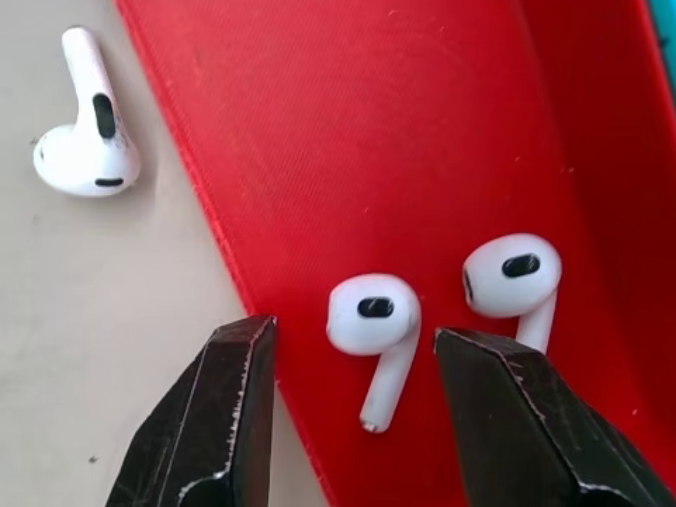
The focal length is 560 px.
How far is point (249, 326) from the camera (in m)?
0.099
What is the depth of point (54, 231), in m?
0.107
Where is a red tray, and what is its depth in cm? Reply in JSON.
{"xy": [371, 121], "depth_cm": 10.9}
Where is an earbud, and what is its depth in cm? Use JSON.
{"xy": [374, 308], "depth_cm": 10.1}
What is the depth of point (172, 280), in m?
0.108
